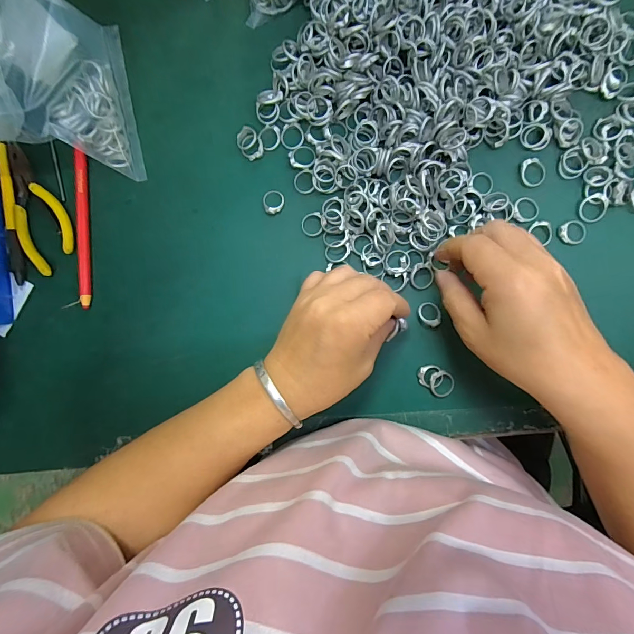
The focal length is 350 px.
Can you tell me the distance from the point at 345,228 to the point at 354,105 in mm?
107

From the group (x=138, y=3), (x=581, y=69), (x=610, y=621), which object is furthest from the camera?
(x=138, y=3)

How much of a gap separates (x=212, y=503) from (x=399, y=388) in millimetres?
167

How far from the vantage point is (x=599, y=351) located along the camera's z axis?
20.4 centimetres

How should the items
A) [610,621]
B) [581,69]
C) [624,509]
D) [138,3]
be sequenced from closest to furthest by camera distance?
[610,621] → [624,509] → [581,69] → [138,3]

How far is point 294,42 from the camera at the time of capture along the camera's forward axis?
30.7 centimetres

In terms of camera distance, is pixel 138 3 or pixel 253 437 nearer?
pixel 253 437

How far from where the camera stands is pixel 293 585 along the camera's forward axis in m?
0.15

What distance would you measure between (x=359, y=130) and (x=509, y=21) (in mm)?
147

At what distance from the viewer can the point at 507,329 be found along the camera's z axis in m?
0.21

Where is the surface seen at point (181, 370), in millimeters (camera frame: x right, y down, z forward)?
(-123, 48, 317)

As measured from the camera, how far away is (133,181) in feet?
1.04

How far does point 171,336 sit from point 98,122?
0.638 ft

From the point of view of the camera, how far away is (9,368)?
1.033 ft

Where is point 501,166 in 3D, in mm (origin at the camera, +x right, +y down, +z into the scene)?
(158, -129, 301)

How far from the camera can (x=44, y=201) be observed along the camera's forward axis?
1.029 ft

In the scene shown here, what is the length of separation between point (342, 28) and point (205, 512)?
0.37 metres

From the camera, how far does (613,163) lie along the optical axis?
0.951ft

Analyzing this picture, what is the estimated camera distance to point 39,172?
0.32 m

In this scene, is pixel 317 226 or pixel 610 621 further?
pixel 317 226

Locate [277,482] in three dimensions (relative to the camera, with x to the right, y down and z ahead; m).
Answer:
(-0.023, 0.099, 0.210)

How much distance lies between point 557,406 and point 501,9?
0.31m

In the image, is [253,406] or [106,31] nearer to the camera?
[253,406]
